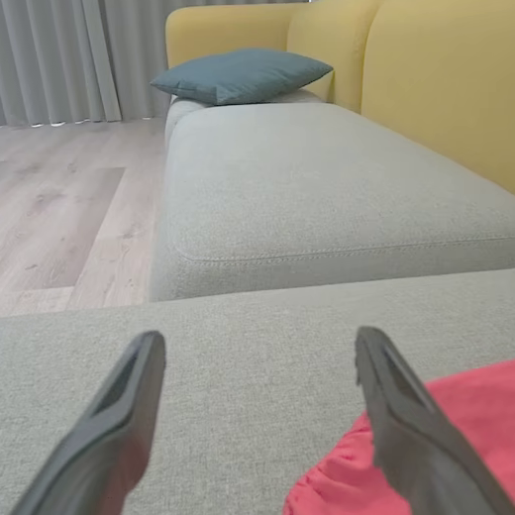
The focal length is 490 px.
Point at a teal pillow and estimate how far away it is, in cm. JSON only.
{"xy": [251, 74], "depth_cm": 158.1}
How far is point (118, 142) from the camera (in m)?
2.84
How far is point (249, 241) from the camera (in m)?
0.61
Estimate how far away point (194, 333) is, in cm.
38.0
